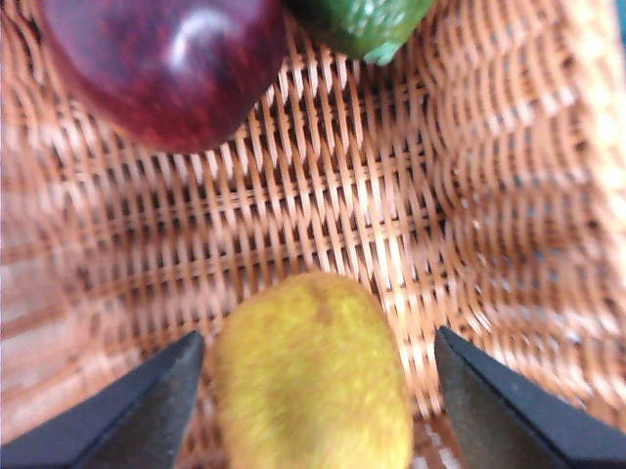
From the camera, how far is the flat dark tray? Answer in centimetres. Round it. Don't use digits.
Can't see any flat dark tray.
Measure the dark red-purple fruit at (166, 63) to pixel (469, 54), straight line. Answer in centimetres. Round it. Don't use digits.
Nine centimetres.
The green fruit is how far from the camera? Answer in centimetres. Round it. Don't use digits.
Twelve centimetres.
